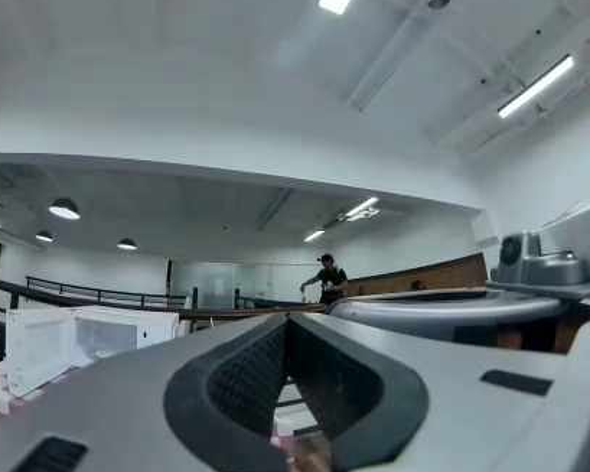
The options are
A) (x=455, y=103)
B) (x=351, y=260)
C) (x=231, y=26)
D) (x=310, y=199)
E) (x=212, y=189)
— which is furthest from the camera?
(x=351, y=260)

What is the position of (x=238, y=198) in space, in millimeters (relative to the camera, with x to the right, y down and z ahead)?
(-1261, -827, 4707)

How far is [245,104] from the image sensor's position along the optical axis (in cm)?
200.6

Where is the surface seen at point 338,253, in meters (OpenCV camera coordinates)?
(1.319, 0.541, 6.643)

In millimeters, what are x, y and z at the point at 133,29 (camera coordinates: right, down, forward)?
(-1844, -2305, 1427)

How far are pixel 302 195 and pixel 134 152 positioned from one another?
3626mm

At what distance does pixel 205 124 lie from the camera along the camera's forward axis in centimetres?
178.9

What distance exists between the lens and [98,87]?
1.45 m

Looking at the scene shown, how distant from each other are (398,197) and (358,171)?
655 millimetres

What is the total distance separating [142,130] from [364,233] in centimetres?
570.0

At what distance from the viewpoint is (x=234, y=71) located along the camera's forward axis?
2.04m

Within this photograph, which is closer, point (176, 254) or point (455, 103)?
point (455, 103)

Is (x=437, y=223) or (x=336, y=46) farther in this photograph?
(x=437, y=223)

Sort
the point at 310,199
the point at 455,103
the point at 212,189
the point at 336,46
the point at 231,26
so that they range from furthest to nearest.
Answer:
the point at 310,199 → the point at 212,189 → the point at 455,103 → the point at 336,46 → the point at 231,26

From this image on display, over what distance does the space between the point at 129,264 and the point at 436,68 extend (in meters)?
7.34

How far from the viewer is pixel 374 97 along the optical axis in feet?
8.04

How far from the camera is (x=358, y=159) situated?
2.38 meters

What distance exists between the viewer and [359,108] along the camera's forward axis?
2545mm

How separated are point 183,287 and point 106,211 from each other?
2.91 metres

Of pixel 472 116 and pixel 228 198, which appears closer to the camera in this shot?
pixel 472 116

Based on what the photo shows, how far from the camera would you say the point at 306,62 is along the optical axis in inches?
81.44

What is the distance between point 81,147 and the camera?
1.29 m

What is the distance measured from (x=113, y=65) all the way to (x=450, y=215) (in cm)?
607.6
